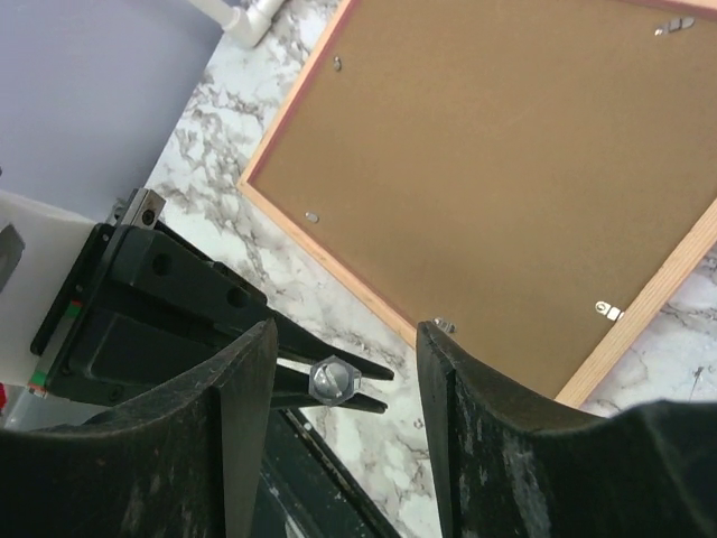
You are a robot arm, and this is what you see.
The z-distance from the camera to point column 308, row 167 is 49.2 centimeters.
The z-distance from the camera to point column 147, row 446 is 6.1 centimeters.
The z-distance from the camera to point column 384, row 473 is 39.0 centimeters.
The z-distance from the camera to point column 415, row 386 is 38.9 centimeters.
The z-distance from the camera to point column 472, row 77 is 39.8 centimeters.
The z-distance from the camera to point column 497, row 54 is 38.8 centimeters.
